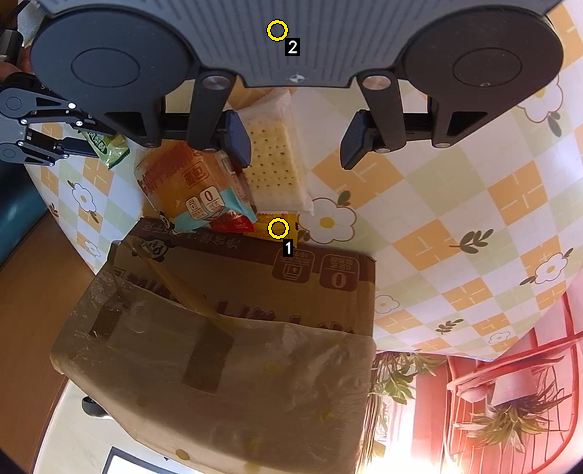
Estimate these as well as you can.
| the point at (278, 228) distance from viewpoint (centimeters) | 26.4 |
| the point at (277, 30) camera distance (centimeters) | 4.4 |
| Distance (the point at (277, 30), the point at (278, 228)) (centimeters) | 22.4 |
